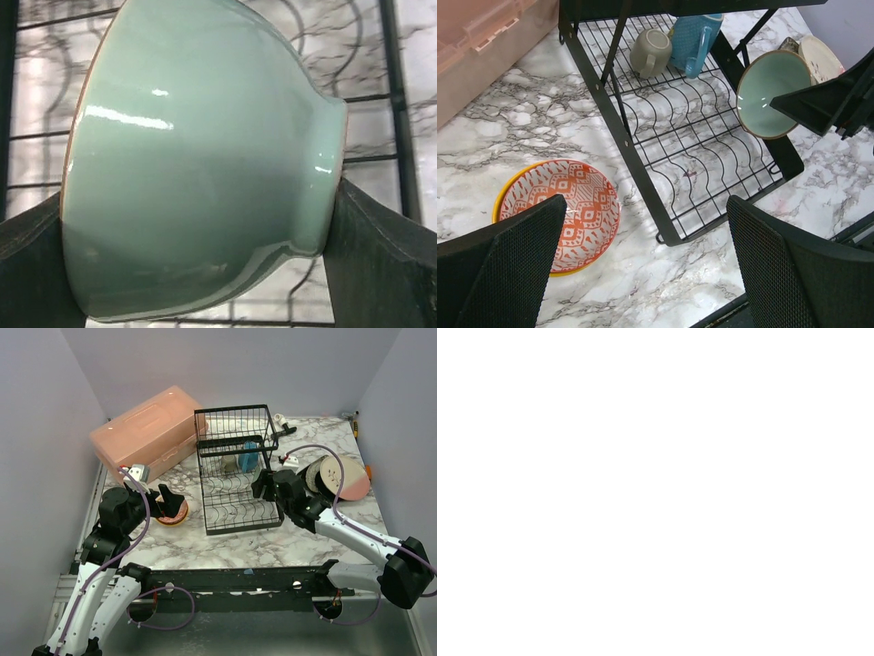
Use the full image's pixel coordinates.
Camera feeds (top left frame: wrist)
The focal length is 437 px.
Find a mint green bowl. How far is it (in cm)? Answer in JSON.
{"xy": [205, 143], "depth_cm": 10.3}
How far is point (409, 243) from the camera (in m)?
0.08
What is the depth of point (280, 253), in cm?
11.9
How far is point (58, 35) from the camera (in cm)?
36.7
